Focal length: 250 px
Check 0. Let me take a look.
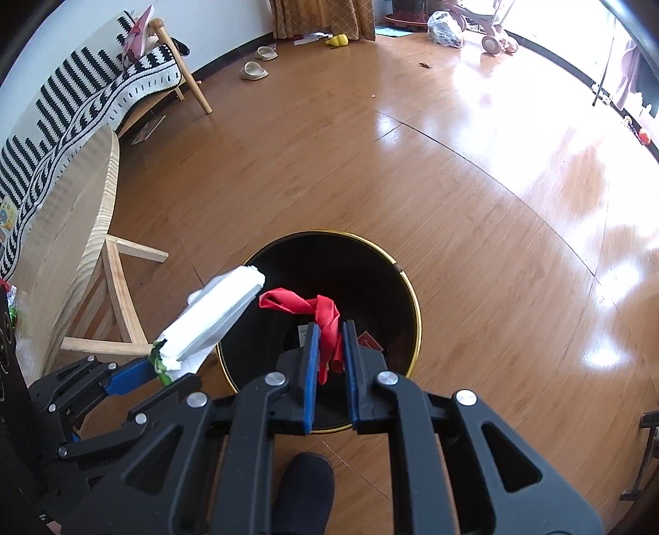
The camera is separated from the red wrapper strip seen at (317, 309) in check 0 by 13.3 centimetres.
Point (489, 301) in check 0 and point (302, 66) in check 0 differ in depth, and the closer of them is point (489, 301) in check 0.
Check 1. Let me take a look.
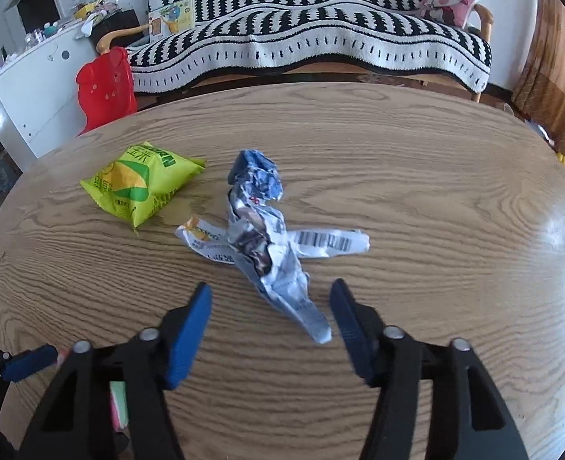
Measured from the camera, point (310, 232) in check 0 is 31.8 centimetres away.
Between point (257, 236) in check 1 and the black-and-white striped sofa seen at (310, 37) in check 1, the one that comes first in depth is point (257, 236) in check 1.
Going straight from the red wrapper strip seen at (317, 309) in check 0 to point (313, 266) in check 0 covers 26.0 centimetres.
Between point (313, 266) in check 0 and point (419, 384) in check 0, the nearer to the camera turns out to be point (313, 266) in check 0.
